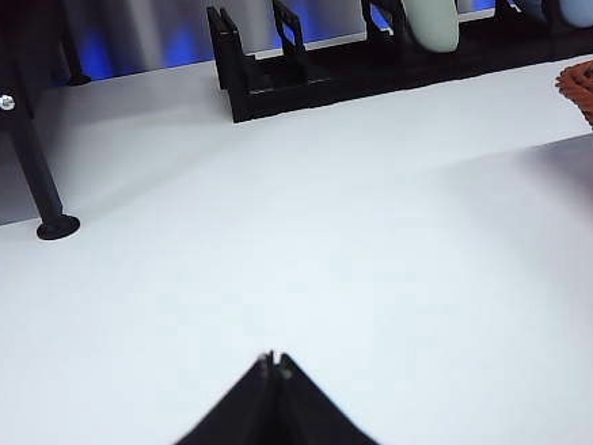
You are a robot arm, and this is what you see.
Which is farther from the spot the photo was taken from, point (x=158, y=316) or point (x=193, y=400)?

I think point (x=158, y=316).

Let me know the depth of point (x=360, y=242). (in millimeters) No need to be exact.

Roughly 367 millimeters from the viewpoint.

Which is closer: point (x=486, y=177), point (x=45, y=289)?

Point (x=45, y=289) is closer.

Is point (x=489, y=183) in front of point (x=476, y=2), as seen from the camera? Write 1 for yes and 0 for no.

1

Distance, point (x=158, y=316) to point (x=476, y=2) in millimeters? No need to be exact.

That's roughly 654 millimeters.

